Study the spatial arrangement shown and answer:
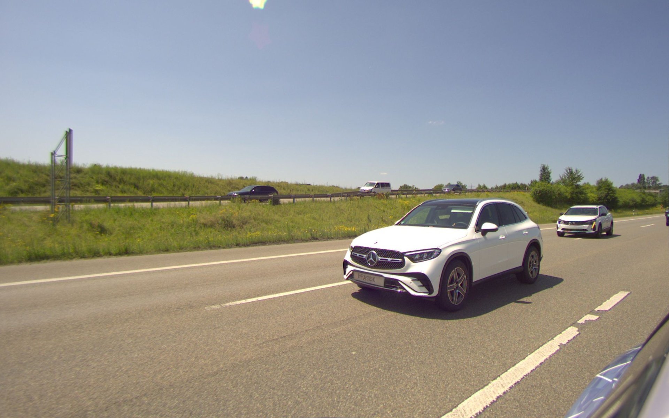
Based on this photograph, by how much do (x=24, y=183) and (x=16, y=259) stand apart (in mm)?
21193

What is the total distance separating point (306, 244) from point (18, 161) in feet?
89.3

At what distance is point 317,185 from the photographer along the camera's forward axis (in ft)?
157

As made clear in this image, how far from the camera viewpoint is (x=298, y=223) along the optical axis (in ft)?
69.9

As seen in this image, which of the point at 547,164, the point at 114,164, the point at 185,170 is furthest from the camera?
the point at 547,164

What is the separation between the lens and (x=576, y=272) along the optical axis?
7858mm

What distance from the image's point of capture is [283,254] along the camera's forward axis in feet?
35.5

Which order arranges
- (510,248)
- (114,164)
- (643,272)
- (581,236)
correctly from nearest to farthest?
(510,248)
(643,272)
(581,236)
(114,164)

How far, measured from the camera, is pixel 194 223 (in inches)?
661

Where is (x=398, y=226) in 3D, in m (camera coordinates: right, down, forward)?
(1.27, 0.39, 6.45)

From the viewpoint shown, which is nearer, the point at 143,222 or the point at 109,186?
the point at 143,222

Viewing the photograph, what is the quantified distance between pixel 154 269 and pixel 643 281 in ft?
34.3

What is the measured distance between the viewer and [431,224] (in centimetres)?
617

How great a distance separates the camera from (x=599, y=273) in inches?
307

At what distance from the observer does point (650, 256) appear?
34.5 ft

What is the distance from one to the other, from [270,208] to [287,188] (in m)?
18.4

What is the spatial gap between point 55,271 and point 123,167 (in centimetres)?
2620

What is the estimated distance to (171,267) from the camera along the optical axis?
27.3 ft

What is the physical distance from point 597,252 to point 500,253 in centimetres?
810

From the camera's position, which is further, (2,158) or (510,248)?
(2,158)

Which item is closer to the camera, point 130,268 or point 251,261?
point 130,268

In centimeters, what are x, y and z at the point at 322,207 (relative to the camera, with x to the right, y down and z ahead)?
(-57, 16, 2558)

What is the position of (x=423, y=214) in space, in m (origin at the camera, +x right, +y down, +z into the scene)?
(1.95, 0.19, 7.19)
